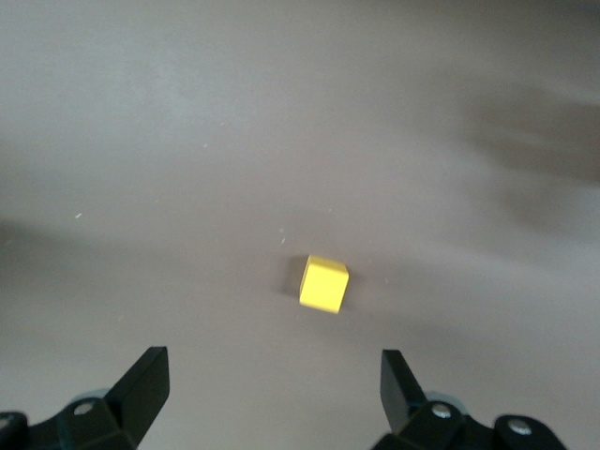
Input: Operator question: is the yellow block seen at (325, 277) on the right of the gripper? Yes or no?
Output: Yes
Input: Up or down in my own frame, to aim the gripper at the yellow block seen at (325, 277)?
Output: Down
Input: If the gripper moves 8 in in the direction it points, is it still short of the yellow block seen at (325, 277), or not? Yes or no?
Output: Yes
